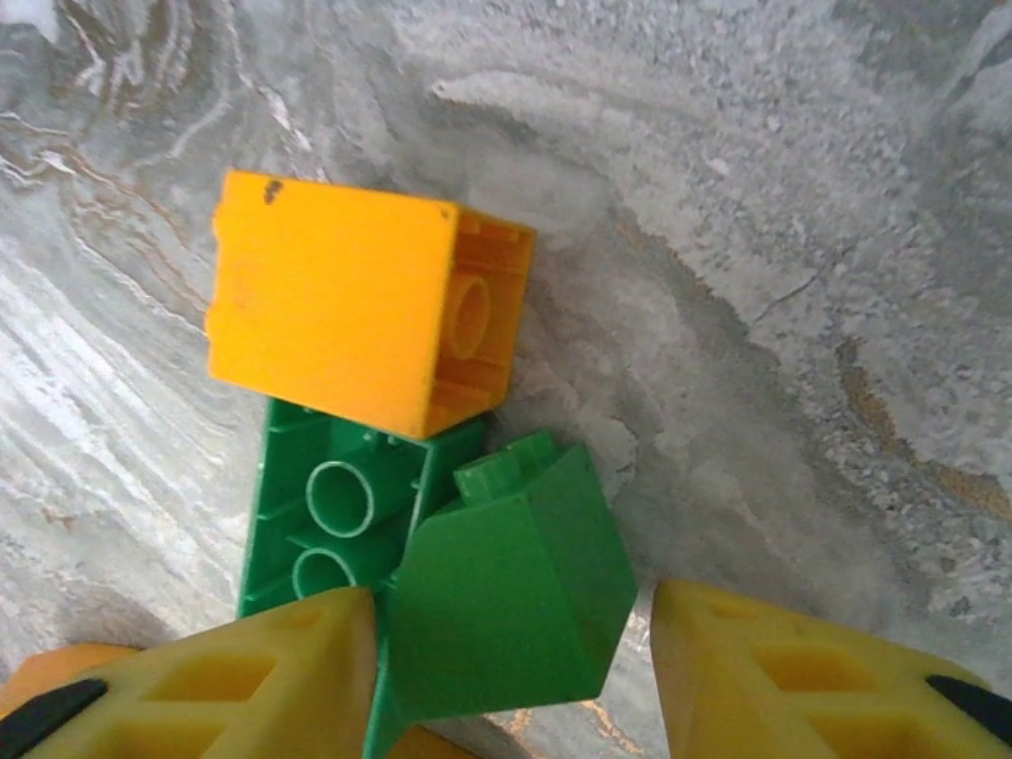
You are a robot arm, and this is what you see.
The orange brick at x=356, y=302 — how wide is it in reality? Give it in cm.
Approximately 3.1 cm.
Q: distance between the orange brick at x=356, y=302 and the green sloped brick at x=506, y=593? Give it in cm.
4.4 cm or so.
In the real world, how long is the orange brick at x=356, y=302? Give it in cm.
Estimated 4.8 cm.
